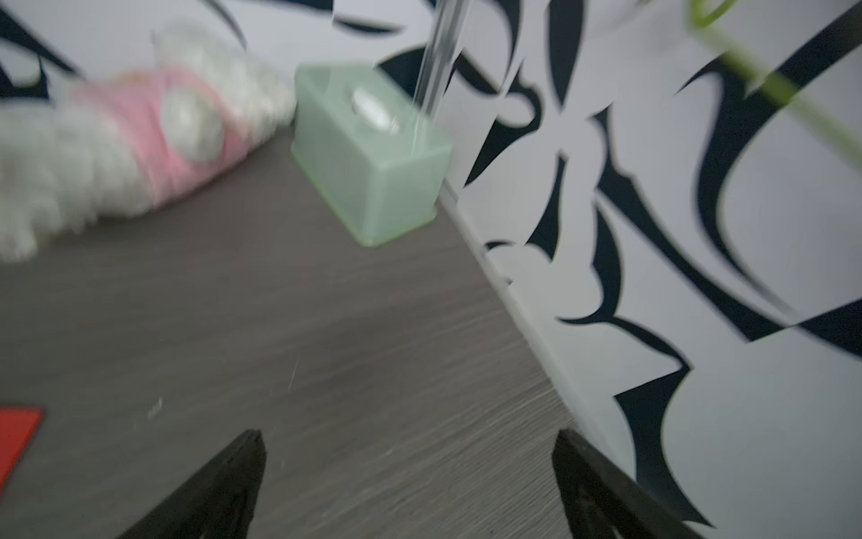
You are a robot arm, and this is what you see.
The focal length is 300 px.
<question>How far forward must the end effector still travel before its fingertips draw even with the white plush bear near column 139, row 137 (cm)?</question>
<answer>18.5 cm</answer>
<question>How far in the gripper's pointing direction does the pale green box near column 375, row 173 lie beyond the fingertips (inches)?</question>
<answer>9.5 in</answer>
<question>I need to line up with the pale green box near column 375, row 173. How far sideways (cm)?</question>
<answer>4.2 cm left</answer>
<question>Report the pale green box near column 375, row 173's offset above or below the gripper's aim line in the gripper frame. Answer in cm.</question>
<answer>3.7 cm up</answer>
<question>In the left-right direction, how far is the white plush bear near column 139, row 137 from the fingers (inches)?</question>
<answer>8.4 in left</answer>
